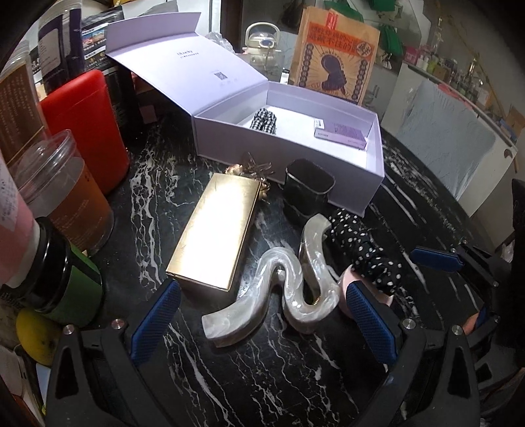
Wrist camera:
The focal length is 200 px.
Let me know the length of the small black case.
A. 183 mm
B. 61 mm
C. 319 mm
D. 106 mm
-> B. 61 mm
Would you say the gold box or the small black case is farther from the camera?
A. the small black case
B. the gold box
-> A. the small black case
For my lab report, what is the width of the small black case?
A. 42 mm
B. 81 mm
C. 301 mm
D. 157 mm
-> A. 42 mm
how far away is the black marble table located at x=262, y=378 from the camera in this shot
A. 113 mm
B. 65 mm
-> A. 113 mm
